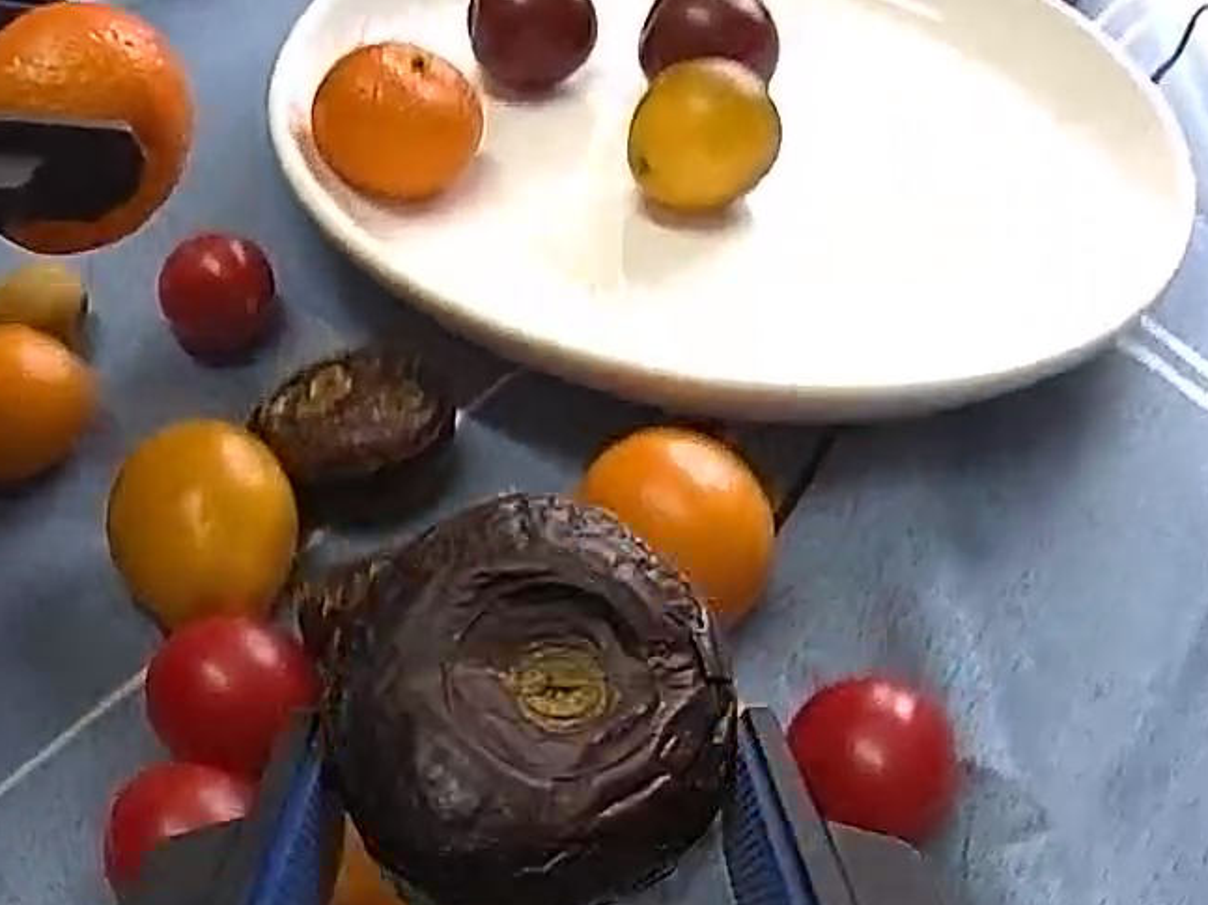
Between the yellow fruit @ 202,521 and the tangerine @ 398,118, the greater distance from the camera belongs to the tangerine.
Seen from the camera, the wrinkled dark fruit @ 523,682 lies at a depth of 11.1 cm.
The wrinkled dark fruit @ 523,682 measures 4.1 cm across.
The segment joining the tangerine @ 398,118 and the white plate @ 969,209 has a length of 15.8 cm.
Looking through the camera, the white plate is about 30.1 cm away.
